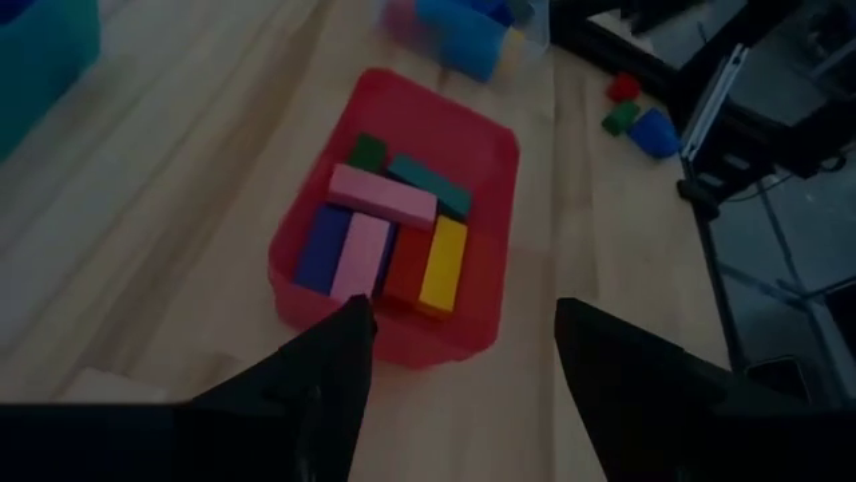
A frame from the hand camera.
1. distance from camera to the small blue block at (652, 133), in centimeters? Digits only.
51.9
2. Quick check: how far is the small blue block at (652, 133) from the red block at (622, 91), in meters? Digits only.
0.078
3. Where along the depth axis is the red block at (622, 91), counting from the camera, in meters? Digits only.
0.559
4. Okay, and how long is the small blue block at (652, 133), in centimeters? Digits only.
6.0
